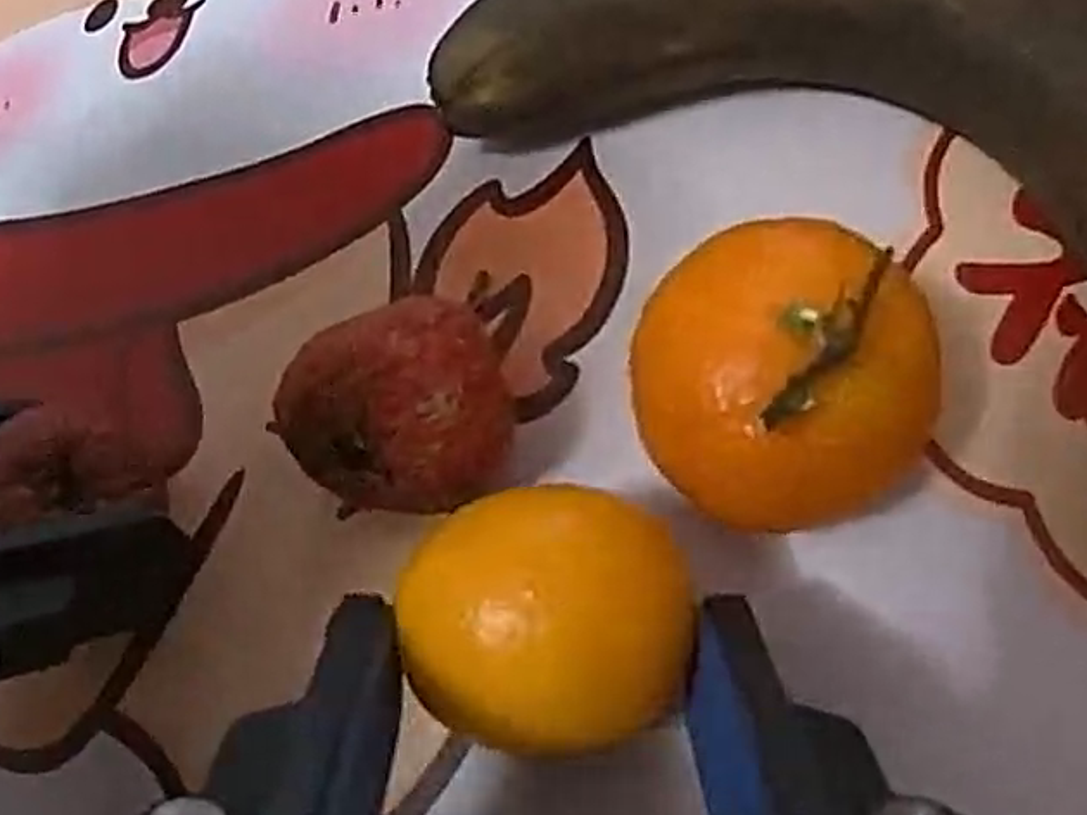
For the blackened banana, the stationary target, which direction must the small yellow-orange mandarin seen at (x=541, y=617) be moved horizontally in the image?

Right.

Is the small yellow-orange mandarin seen at (x=541, y=617) too wide for a parallel gripper with a 6cm stroke? Write 1 for yes and 0 for no.

0

For a robot that picked up the bigger orange mandarin seen at (x=785, y=370), which way would it carry it to reach the small yellow-orange mandarin seen at (x=541, y=617), left or right in the frame?

Left.

With an aperture of 7cm, is the gripper too narrow for the bigger orange mandarin seen at (x=785, y=370)? Write 1 for yes and 0 for no.

0

